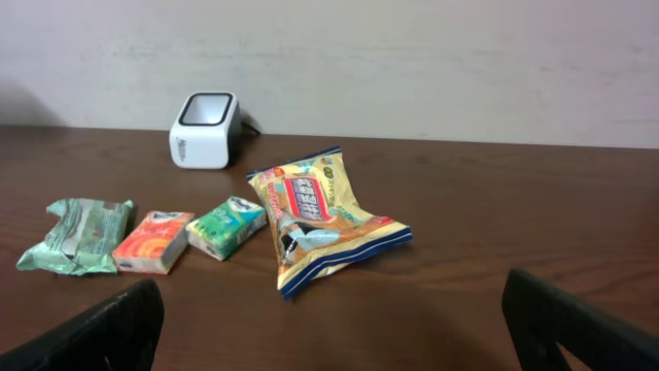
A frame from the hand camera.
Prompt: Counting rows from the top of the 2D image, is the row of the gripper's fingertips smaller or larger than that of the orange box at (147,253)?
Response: Larger.

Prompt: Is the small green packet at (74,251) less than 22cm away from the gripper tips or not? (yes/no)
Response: No.

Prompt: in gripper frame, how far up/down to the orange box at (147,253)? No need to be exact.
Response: Down by 12cm.

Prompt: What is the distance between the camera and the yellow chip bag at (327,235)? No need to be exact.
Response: 29cm.

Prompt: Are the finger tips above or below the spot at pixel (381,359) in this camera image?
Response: Above.

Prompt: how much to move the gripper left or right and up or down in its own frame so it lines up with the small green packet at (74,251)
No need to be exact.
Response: Left by 24cm / down by 11cm.

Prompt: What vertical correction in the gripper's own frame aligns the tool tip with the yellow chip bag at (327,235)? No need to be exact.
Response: Down by 9cm.

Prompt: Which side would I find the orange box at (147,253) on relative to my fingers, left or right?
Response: Left.

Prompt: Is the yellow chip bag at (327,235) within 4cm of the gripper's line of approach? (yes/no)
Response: No.

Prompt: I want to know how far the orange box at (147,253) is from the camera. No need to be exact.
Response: 31cm.

